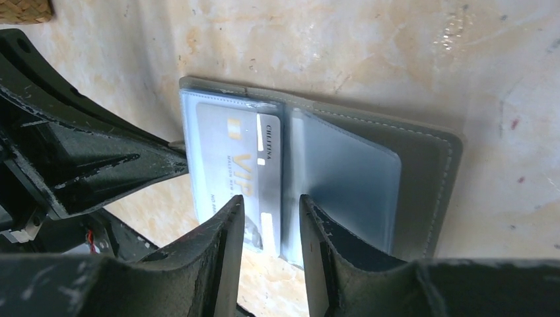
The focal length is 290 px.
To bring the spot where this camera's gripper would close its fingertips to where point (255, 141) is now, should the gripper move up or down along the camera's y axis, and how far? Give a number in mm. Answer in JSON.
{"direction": "up", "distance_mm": 30}

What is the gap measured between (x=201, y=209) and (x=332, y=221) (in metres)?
0.115

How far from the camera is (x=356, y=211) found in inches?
5.16

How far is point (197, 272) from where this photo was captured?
61 mm

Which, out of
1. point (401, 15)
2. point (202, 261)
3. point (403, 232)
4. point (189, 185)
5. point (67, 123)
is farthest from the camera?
point (189, 185)

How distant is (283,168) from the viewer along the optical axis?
0.492 feet

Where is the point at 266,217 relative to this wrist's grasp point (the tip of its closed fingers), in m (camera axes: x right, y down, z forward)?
(-0.004, 0.012, 0.014)

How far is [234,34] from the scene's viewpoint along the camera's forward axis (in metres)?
0.146

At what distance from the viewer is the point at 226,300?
0.296ft

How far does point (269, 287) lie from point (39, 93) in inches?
7.16

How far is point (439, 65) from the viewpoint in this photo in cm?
9.5

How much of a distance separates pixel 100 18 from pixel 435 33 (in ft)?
0.810

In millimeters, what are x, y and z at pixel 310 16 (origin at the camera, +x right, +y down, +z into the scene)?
(12, -60, 118)

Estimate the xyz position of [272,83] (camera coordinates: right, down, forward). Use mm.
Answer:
(-4, -38, 141)

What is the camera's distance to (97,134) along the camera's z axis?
16.0 centimetres

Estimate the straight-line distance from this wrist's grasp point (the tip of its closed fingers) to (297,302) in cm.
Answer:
8.6

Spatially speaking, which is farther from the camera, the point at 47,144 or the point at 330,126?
the point at 47,144

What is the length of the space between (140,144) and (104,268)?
0.524 feet

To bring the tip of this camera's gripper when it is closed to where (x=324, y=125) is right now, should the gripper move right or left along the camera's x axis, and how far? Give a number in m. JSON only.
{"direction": "right", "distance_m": 0.024}

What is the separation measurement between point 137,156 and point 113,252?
29.7cm

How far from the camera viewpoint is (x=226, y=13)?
0.144 meters

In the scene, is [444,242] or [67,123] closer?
[444,242]

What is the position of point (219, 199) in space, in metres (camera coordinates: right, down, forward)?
(-0.038, 0.024, 0.179)

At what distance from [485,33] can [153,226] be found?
0.313m

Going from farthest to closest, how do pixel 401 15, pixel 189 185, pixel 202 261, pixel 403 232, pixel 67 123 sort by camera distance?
pixel 189 185, pixel 67 123, pixel 403 232, pixel 401 15, pixel 202 261

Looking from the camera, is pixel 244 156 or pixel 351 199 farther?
pixel 244 156

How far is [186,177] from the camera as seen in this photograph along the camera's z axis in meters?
0.224
